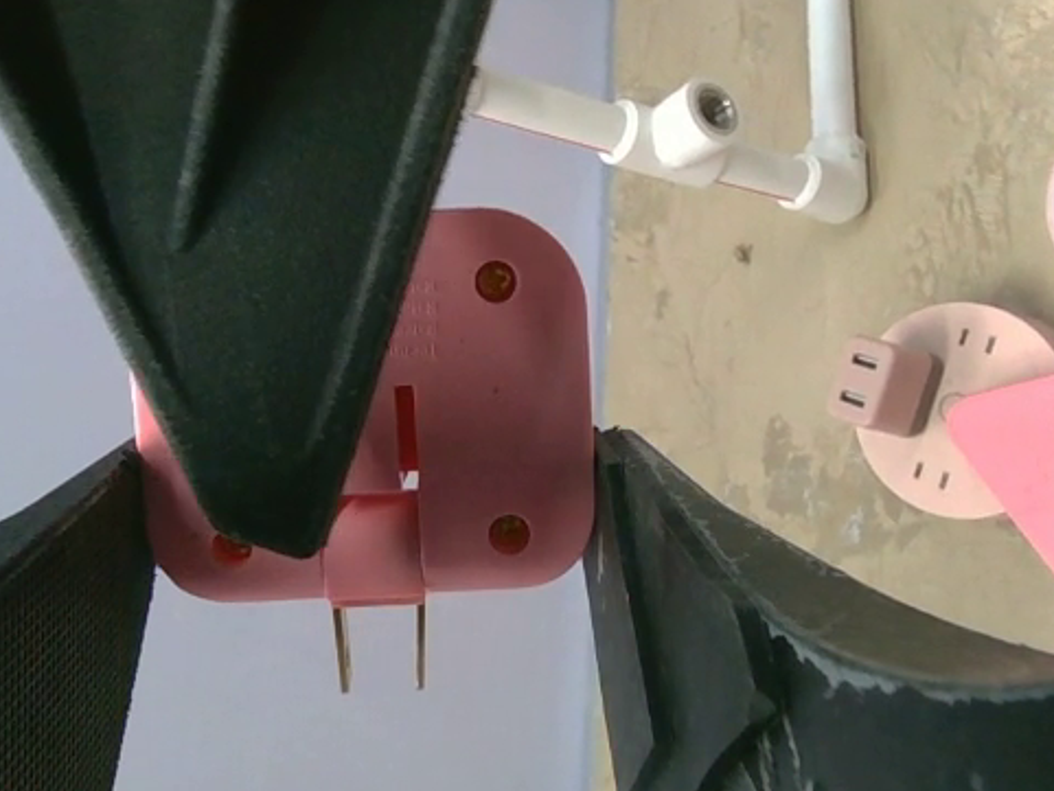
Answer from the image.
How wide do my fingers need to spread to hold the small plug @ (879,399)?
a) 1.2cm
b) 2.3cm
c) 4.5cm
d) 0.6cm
c)
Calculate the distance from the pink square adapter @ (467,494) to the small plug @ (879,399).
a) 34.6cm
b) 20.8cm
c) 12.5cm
a)
